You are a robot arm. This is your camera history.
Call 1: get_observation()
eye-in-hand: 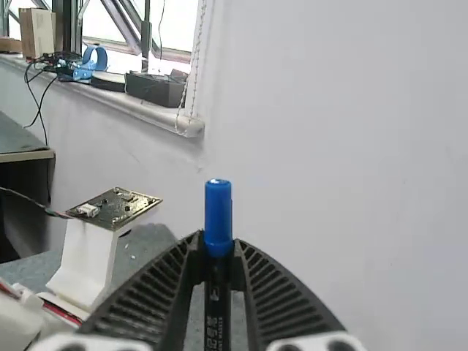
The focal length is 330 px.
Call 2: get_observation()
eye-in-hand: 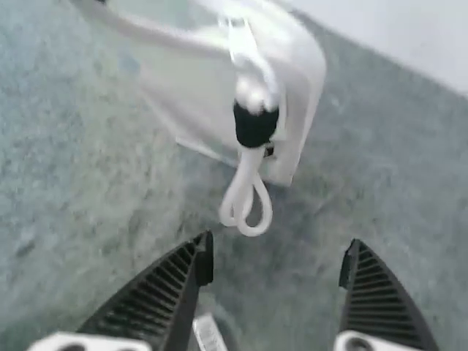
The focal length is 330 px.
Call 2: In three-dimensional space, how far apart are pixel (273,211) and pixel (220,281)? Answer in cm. ~7.5 centimetres
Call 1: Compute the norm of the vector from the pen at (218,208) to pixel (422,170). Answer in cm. 35.6 centimetres or so.
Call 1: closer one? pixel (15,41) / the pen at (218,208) The pen at (218,208).
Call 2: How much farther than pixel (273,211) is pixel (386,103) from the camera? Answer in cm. That's about 7.0 centimetres.
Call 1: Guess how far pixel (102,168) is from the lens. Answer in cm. 97.8 centimetres from the camera.
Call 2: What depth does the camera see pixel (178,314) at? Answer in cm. About 9.2 centimetres.
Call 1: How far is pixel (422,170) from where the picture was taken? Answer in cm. Its depth is about 39.8 centimetres.
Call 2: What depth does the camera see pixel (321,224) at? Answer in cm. About 28.3 centimetres from the camera.
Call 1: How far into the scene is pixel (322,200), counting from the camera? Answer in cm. Pixel (322,200) sits about 49.2 centimetres away.
